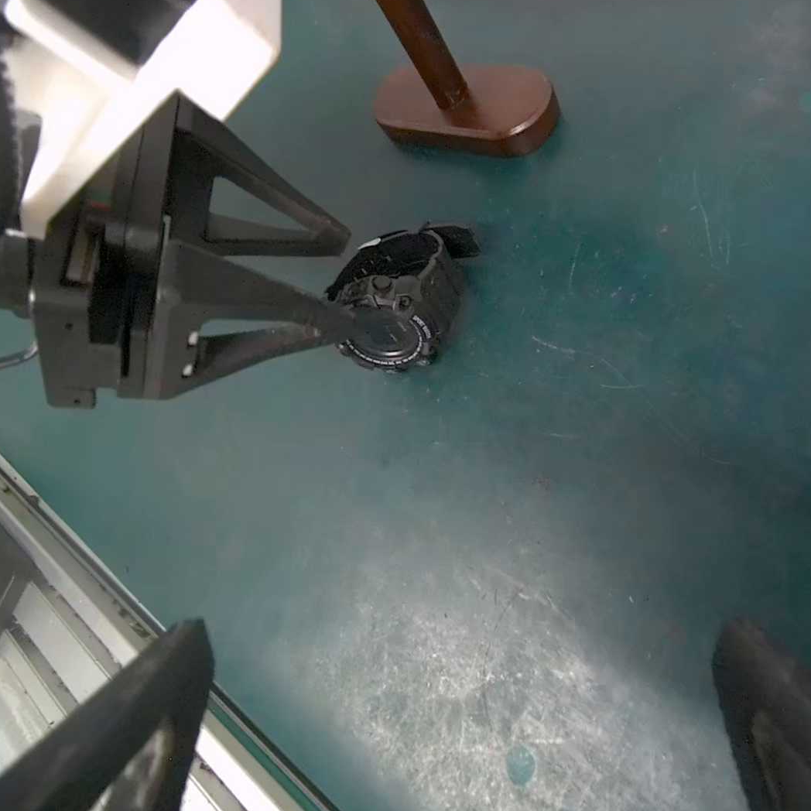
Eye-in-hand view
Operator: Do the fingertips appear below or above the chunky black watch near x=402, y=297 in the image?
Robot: below
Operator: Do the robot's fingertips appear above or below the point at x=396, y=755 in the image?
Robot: above
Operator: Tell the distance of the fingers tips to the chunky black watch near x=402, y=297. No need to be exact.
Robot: approx 17 centimetres
